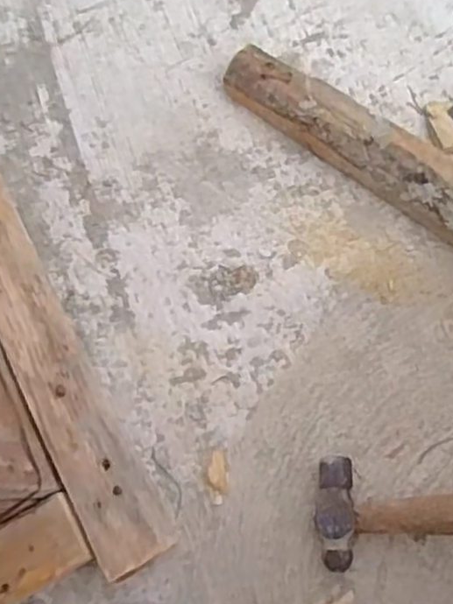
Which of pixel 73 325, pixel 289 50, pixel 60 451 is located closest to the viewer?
pixel 60 451

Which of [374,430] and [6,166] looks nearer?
[374,430]

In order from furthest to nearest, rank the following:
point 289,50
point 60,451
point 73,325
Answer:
1. point 289,50
2. point 73,325
3. point 60,451

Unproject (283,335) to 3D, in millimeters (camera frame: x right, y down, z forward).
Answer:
(48, 27, 564)

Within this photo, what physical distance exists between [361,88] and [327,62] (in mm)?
42

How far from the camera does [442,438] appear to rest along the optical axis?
21.00 inches

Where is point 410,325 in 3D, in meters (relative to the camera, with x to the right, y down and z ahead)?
(0.153, 0.019, 0.555)

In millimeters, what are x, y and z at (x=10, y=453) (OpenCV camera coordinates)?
(-137, 97, 464)

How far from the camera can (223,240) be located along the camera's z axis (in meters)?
0.592

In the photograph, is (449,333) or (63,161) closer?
(449,333)

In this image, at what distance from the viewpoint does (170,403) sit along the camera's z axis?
0.559m

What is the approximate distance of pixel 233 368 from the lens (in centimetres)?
56.1

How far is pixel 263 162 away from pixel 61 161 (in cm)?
18.0

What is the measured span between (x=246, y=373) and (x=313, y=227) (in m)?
0.139

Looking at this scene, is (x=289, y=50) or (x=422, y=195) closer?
(x=422, y=195)

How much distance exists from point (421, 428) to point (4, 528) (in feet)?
1.028

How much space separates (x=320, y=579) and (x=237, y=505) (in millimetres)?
81

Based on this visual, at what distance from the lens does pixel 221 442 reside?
0.545 meters

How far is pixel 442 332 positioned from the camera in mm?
552

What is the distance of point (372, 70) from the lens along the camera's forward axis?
0.624m

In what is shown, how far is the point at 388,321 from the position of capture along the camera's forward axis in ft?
1.827

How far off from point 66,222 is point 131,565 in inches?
11.20

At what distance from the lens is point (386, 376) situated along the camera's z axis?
547 millimetres
